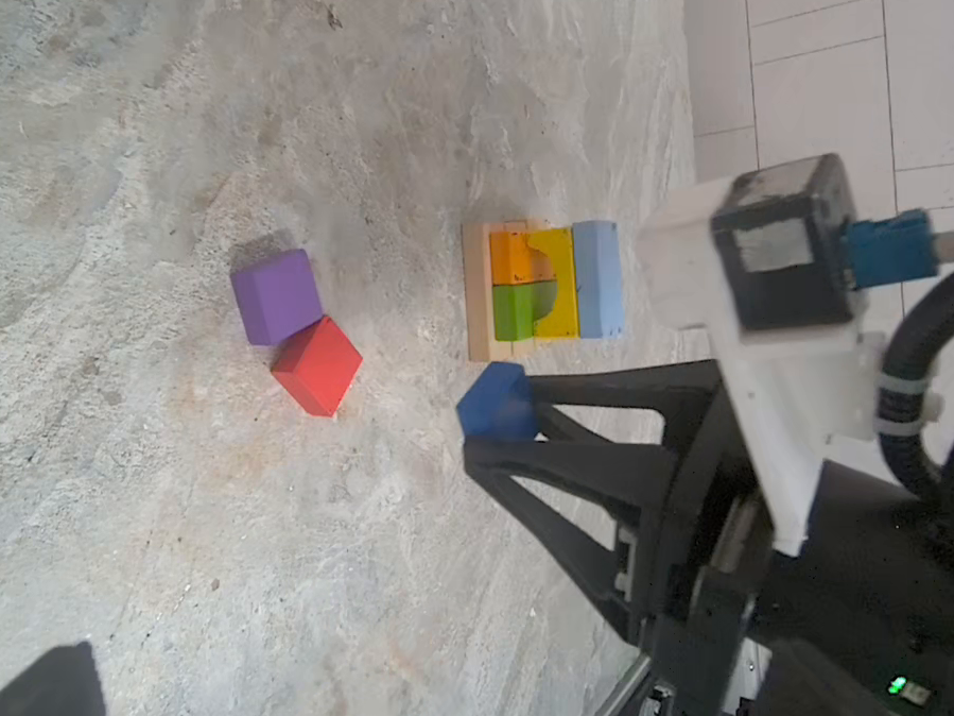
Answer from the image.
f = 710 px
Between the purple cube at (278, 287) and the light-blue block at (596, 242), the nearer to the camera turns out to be the purple cube.
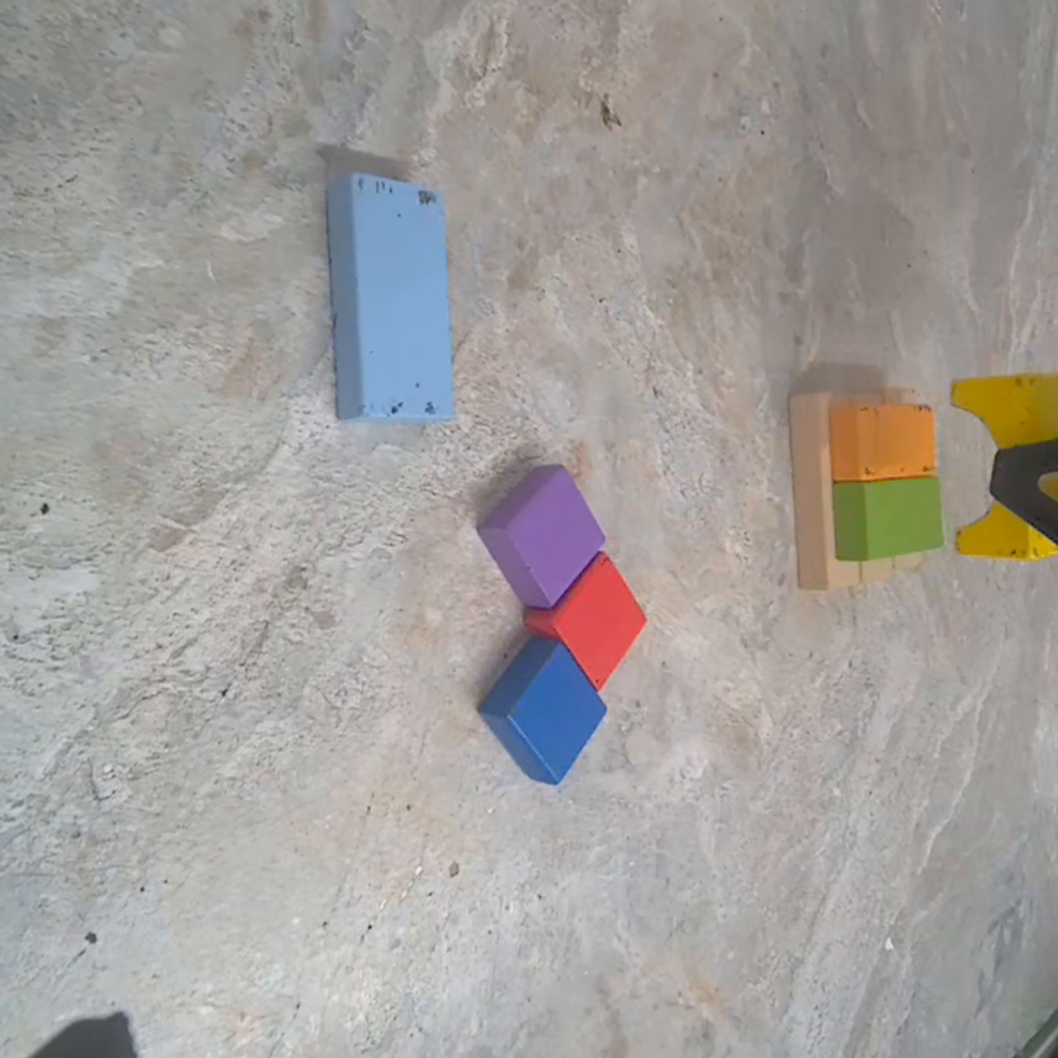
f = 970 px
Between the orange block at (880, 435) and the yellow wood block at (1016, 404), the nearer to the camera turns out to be the yellow wood block.
